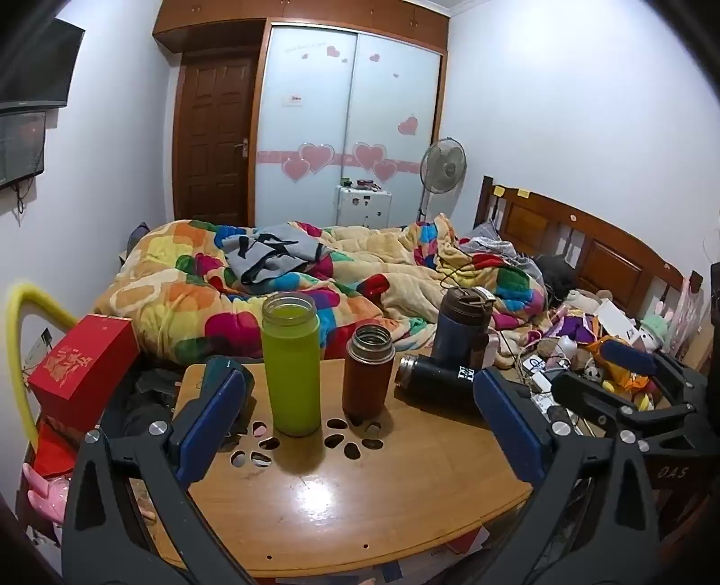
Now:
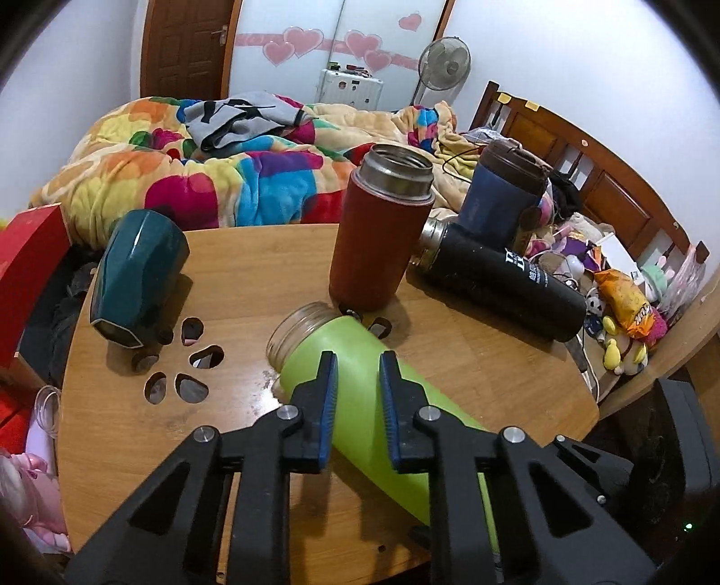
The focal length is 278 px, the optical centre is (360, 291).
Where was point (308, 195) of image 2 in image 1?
[329, 329]
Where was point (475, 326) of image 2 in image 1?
[441, 422]
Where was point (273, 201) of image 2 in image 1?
hidden
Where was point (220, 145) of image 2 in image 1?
[257, 280]
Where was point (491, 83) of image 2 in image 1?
[486, 178]
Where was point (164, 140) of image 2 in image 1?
[206, 265]
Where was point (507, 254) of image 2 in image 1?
[460, 372]
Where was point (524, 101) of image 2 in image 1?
[516, 190]
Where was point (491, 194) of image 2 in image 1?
[448, 330]
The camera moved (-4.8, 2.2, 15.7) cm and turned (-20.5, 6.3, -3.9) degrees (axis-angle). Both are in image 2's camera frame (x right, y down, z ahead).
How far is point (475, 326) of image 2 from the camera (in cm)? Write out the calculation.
In image 1: (441, 422)
Lens distortion: too large to triangulate
Depth ≈ 25.5 cm
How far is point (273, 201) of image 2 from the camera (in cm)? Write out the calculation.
In image 1: hidden, so can't triangulate
Depth ≈ 43.6 cm
